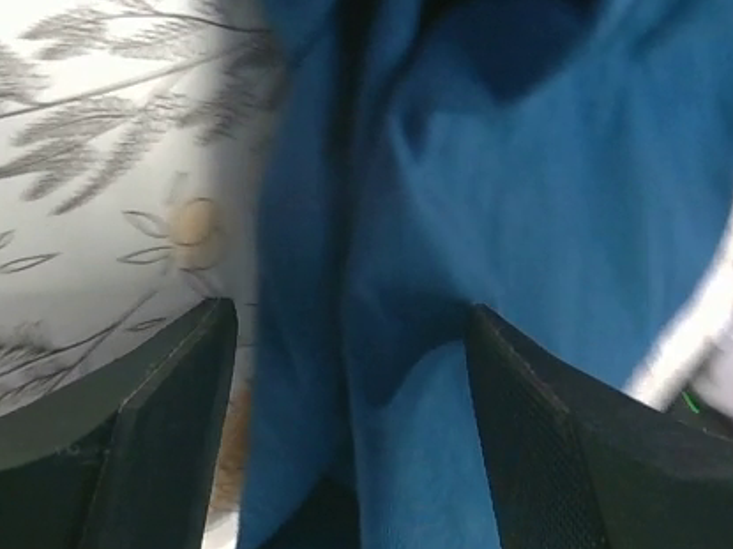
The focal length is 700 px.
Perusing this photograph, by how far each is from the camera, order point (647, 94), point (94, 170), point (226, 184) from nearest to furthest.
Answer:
point (94, 170) → point (226, 184) → point (647, 94)

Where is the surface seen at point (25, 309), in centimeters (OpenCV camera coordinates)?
(-5.8, 0.6, 11.6)

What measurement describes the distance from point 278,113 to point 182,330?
0.160ft

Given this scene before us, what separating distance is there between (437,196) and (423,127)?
0.016m

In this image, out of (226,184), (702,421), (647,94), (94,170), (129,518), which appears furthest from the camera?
(702,421)

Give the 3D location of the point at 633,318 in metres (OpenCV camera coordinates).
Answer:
(0.084, 0.014, 0.222)

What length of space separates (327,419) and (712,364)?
774mm

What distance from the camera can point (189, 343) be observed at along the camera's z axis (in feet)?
0.376

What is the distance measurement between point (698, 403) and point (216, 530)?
0.626 metres

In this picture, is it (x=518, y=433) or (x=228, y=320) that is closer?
(x=518, y=433)

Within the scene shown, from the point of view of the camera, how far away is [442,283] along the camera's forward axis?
139 millimetres

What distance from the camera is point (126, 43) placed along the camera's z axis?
0.108 metres

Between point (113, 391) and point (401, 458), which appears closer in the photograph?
point (113, 391)

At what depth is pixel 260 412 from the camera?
157 millimetres

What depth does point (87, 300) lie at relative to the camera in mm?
124

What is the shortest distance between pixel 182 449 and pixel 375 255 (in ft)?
0.157

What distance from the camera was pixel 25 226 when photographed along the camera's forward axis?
109 millimetres

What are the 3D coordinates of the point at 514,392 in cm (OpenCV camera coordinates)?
(2.2, 1.7, 10.5)

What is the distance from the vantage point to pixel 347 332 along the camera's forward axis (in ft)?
0.453

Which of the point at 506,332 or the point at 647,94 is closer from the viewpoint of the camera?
the point at 506,332

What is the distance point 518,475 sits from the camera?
0.103m

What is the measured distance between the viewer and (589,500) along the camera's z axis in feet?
0.238

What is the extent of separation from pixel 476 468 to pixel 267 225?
0.075m
